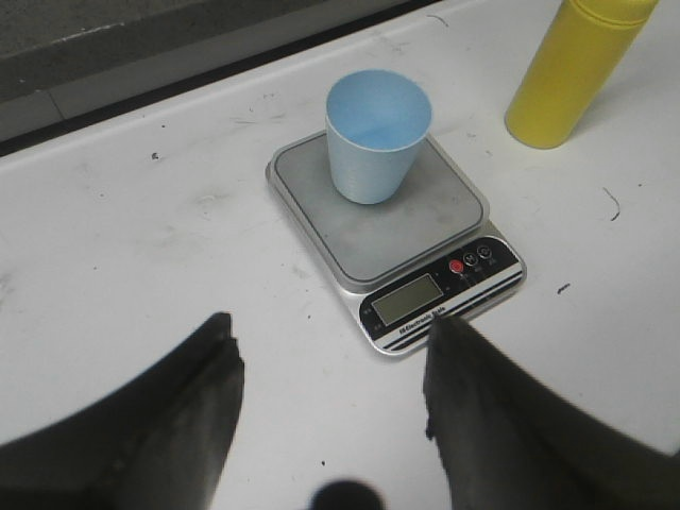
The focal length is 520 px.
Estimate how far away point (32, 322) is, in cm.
38.8
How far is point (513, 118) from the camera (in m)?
0.507
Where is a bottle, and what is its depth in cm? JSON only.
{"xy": [591, 32], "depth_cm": 39.3}
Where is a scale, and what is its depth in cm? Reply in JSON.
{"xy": [419, 255], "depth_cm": 40.0}
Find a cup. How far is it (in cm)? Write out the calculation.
Position in the image: (378, 114)
Endpoints: (379, 69), (379, 202)
Apparent size = 202 - 69 = 133 px
Actual size ≈ 9.9 cm
Distance from the camera = focal length * actual size / apparent size = 520 * 9.9 / 133 = 38.7 cm
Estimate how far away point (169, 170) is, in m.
0.467
